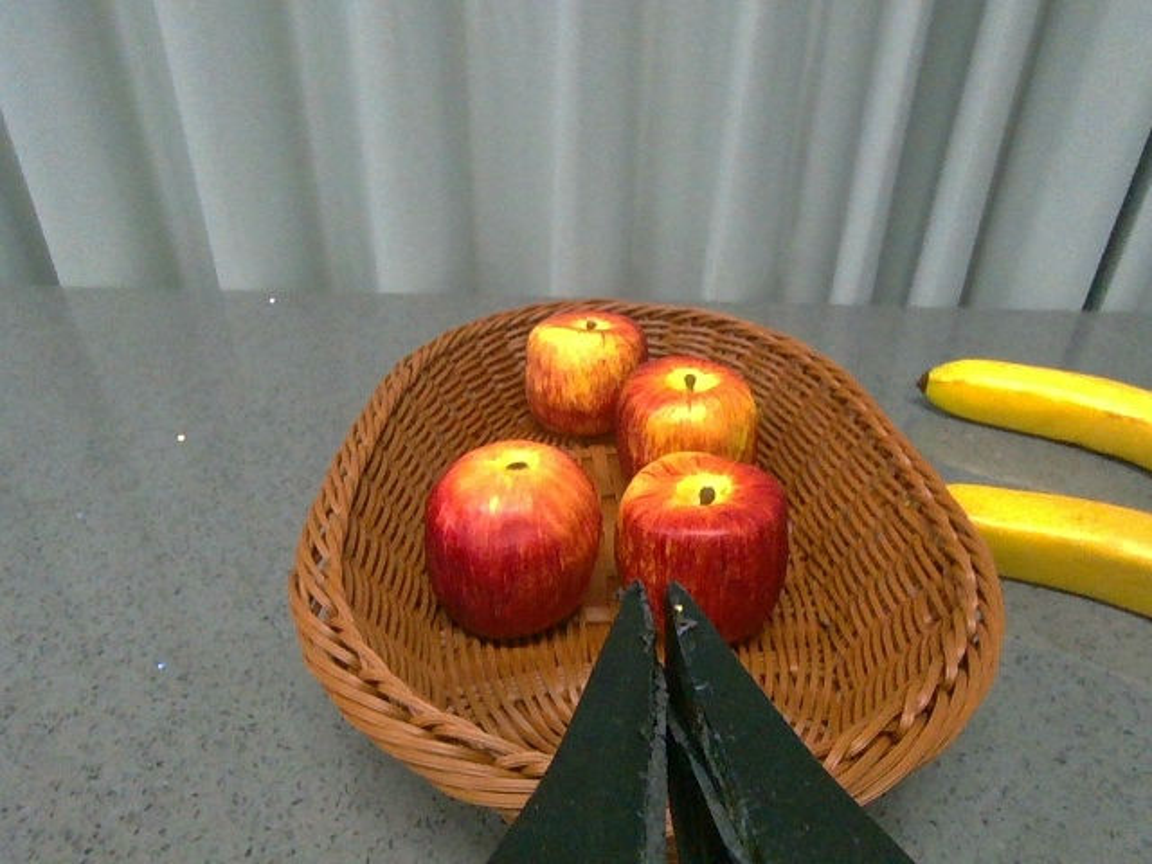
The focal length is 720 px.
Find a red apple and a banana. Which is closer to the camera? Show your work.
Red apple: pixel (582, 359), depth: about 37.6 cm
Banana: pixel (1102, 414), depth: about 42.2 cm
Comparison: 37.6 < 42.2
Closer: red apple
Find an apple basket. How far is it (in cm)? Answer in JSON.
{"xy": [873, 656], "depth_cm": 25.2}
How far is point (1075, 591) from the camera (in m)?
0.324
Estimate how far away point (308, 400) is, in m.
0.480
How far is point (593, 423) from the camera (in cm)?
39.0
